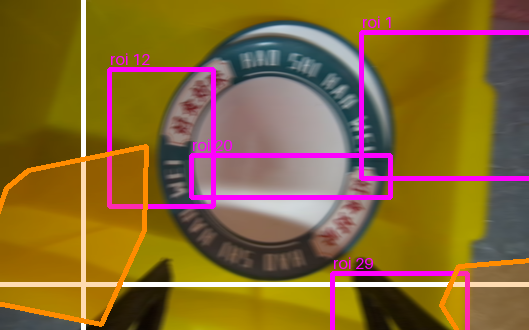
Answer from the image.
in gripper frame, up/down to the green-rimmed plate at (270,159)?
up 1.8cm
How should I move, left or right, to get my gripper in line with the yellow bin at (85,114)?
left
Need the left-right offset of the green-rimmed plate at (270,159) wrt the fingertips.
right 0.9cm
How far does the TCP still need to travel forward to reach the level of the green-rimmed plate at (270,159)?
roughly 8.6cm
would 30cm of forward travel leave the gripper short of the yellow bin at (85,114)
nope
